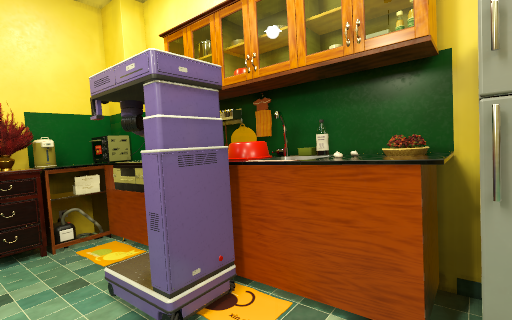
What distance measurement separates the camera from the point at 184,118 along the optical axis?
4.982ft

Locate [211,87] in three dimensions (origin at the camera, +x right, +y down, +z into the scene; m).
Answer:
(-0.266, -0.434, 1.673)

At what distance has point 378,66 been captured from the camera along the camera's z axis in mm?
1811

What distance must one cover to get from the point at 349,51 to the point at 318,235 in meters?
1.057

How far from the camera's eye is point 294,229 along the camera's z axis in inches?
64.22

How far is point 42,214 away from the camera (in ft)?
8.768

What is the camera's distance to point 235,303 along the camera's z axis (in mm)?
1693

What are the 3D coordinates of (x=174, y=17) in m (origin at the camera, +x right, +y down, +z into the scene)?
(-0.903, -1.578, 3.098)

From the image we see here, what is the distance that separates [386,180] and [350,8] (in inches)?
39.19

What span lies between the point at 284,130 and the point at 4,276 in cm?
257.5

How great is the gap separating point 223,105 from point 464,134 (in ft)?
6.321

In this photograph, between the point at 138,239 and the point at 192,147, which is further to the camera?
the point at 138,239

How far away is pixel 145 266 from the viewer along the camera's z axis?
6.108 ft

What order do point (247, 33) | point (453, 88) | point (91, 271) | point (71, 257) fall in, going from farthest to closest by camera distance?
point (71, 257) → point (91, 271) → point (247, 33) → point (453, 88)

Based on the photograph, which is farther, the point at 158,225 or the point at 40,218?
the point at 40,218

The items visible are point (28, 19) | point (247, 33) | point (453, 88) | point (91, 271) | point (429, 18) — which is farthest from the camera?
point (28, 19)

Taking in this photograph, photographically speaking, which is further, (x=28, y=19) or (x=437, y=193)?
(x=28, y=19)

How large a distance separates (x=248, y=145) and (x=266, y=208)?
1.681 ft

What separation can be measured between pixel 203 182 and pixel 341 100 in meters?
1.142

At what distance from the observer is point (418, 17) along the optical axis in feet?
4.537

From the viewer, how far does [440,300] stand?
1609 millimetres

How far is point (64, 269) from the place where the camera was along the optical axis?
236.1 centimetres

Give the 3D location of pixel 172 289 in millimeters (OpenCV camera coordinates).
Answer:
(-428, 664, 1434)
